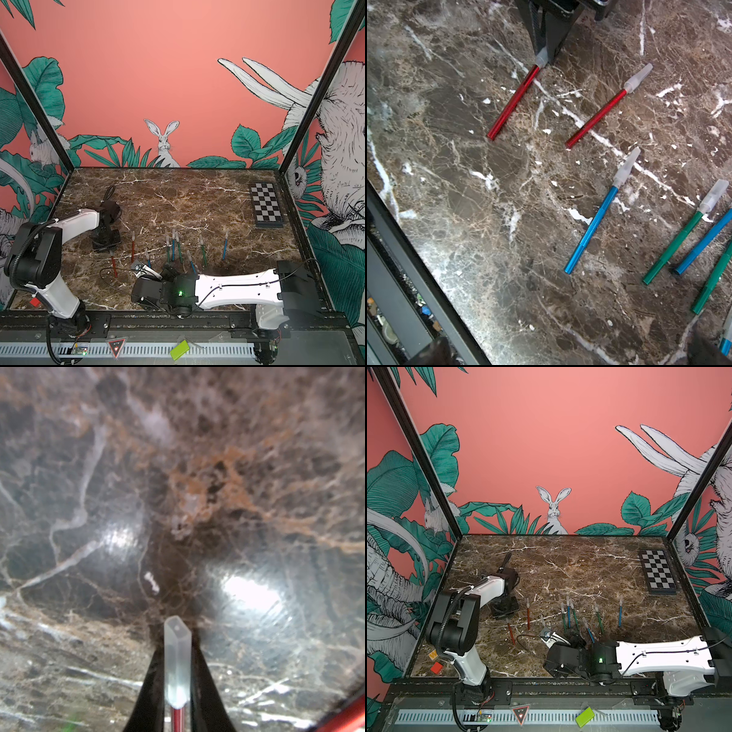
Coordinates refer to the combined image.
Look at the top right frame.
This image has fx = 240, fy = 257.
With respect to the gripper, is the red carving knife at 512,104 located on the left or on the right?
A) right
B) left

B

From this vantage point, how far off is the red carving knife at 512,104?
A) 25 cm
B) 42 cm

A

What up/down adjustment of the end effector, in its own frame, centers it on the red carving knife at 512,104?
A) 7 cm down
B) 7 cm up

B

